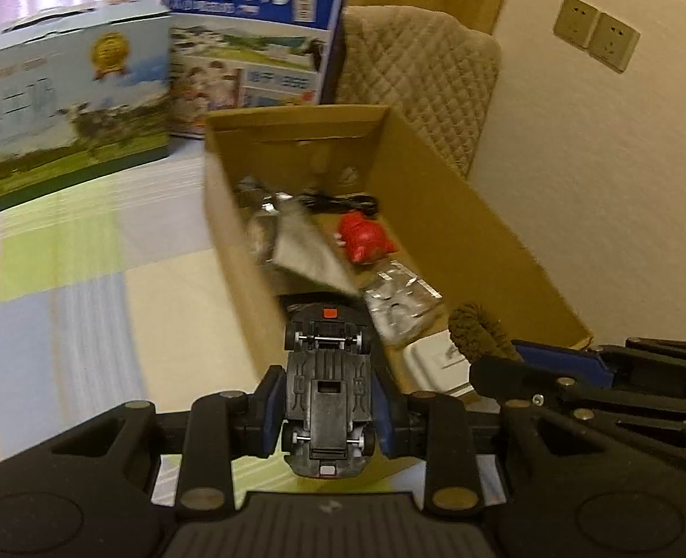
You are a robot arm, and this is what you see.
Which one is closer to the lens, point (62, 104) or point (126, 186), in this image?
point (62, 104)
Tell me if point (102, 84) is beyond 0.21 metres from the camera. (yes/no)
yes
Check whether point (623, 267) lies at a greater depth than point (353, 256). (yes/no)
yes
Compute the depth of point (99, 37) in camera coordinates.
0.346 metres
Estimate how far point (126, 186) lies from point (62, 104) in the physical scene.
0.134 metres
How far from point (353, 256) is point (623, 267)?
0.589 metres
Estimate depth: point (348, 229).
0.450 metres
